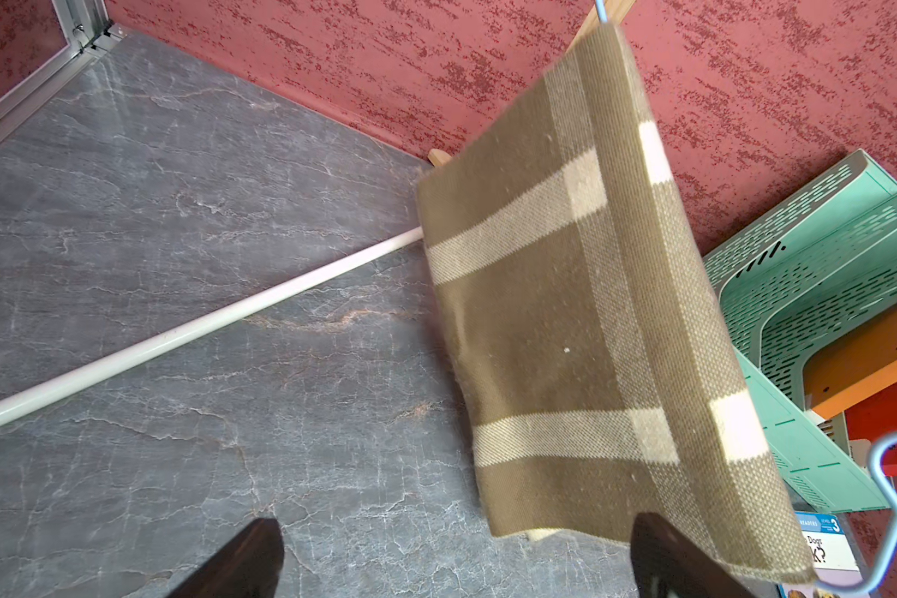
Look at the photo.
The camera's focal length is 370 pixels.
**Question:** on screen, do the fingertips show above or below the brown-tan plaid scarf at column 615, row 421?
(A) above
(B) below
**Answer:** (B) below

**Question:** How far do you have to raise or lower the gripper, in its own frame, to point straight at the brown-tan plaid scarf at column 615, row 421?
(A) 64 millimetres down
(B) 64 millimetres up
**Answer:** (A) 64 millimetres down

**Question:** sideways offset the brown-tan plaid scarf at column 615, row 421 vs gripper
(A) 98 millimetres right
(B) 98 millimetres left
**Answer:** (A) 98 millimetres right

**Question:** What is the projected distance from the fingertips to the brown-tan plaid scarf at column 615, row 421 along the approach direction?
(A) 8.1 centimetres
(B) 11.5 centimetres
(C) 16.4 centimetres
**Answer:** (B) 11.5 centimetres

